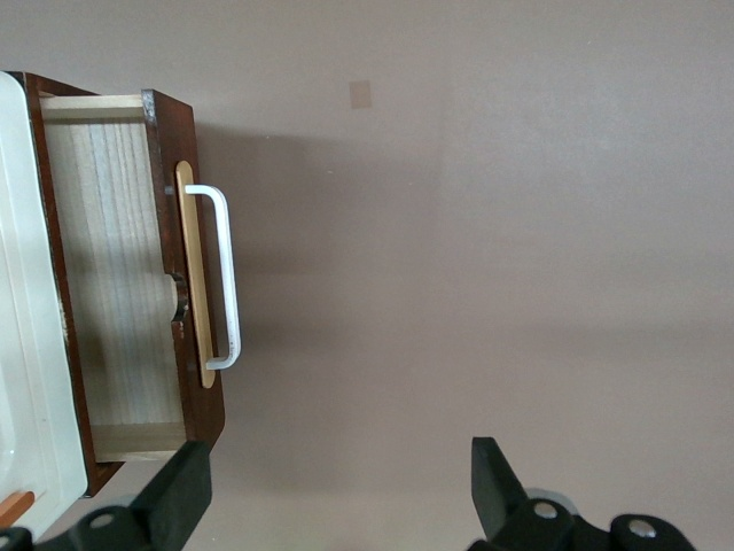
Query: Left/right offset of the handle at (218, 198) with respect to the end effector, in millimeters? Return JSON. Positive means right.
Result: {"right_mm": -127}
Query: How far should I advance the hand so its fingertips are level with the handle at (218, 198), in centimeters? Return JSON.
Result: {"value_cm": 27}
